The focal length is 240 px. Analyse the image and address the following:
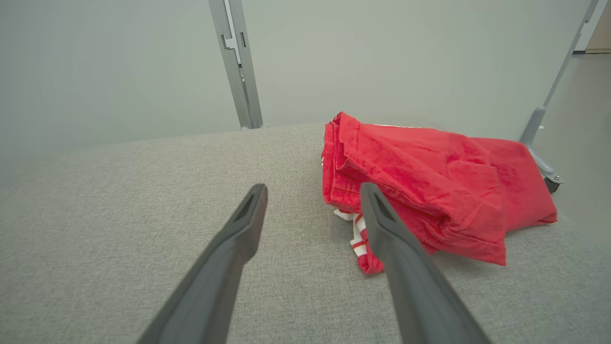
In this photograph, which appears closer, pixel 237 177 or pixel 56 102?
pixel 237 177

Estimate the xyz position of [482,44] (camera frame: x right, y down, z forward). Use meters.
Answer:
(0.487, -0.343, 0.626)

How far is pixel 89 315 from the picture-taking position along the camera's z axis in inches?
6.65

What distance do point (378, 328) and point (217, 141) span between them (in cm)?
34.3

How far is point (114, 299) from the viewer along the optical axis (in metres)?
0.18

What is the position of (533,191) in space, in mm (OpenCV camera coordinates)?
(209, 20, 207)

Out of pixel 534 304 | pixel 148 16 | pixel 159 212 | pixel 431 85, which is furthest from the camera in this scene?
pixel 431 85

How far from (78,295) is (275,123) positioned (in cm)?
61.0

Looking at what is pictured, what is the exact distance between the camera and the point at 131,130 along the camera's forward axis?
0.70 m

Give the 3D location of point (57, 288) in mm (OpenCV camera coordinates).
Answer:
(-207, 100, 186)

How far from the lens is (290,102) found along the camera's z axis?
69.9 centimetres

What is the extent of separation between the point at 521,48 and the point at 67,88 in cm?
126.4

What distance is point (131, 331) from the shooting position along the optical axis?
0.16 meters

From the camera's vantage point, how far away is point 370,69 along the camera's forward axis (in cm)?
65.6

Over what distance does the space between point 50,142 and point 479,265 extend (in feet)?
3.51

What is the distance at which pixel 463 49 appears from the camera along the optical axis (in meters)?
0.63

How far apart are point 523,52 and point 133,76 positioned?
1.08 metres

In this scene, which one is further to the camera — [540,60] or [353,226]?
[540,60]

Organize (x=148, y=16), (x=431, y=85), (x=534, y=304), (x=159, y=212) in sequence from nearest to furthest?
(x=534, y=304) < (x=159, y=212) < (x=148, y=16) < (x=431, y=85)

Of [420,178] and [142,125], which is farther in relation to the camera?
[142,125]

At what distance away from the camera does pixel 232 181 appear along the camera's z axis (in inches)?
11.23

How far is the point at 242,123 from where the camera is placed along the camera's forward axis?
0.72 m

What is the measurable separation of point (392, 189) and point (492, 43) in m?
0.73
